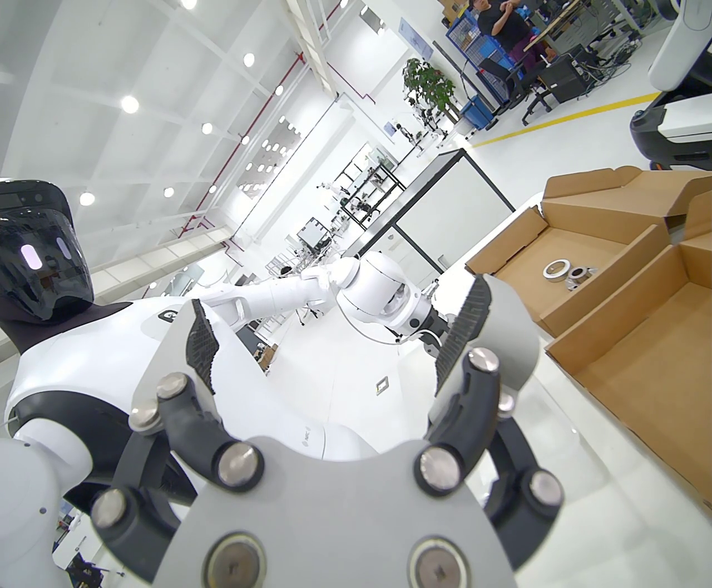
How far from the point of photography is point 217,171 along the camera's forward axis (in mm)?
5511

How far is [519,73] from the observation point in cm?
337.2

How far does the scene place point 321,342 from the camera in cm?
392.0

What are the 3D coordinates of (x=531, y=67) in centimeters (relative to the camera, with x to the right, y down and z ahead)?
(253.5, -290.2, 321.6)

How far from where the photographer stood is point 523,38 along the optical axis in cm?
303.7

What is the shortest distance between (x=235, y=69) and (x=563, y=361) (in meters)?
5.487

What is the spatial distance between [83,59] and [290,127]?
3.527 metres

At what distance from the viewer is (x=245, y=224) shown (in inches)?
226.09

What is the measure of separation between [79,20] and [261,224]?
150.47 inches

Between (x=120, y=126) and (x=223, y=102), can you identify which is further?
(x=223, y=102)

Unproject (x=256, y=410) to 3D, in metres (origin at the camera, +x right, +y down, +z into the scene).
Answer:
(-0.136, 0.198, 0.425)

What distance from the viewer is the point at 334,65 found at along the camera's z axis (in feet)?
16.941

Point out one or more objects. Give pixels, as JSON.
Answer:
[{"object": "silver ring", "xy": [557, 268]}]

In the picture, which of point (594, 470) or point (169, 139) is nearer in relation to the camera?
point (594, 470)

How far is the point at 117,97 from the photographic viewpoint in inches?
119.47

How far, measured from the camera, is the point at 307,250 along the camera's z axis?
17.408ft

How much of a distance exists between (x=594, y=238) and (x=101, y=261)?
20.196 ft

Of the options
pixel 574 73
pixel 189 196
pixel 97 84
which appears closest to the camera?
pixel 574 73
